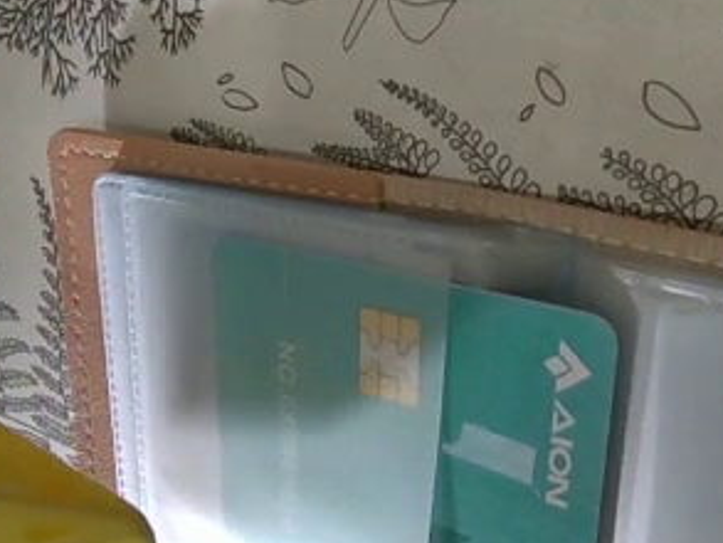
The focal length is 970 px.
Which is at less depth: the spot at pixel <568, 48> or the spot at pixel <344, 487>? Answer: spot at pixel <568, 48>
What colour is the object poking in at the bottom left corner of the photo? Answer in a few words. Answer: Yellow
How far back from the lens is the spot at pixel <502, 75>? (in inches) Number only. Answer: 4.2
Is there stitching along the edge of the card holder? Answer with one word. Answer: Yes
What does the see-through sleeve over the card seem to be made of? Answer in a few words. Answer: Clear plastic
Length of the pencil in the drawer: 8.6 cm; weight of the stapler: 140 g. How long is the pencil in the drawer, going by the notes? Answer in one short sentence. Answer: The pencil in the drawer is 8.6 cm long.
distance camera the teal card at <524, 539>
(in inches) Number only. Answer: 4.5
